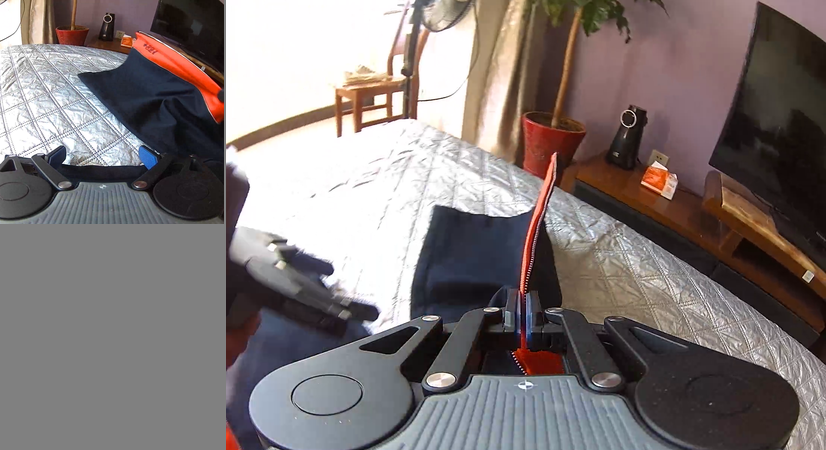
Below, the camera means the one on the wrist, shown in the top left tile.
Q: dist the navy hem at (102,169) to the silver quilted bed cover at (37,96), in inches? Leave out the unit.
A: 7.1
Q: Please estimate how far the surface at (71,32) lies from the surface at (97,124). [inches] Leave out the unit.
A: 31.5
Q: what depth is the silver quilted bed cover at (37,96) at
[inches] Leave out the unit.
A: 8.4
